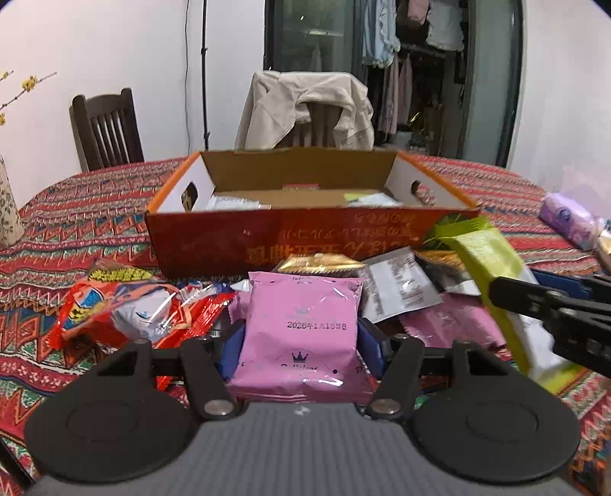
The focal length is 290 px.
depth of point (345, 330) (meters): 0.13
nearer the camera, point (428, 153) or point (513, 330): point (513, 330)
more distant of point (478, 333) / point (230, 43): point (230, 43)
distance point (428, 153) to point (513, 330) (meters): 4.06
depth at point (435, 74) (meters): 2.98
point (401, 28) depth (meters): 2.11
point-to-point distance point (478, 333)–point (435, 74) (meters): 4.08
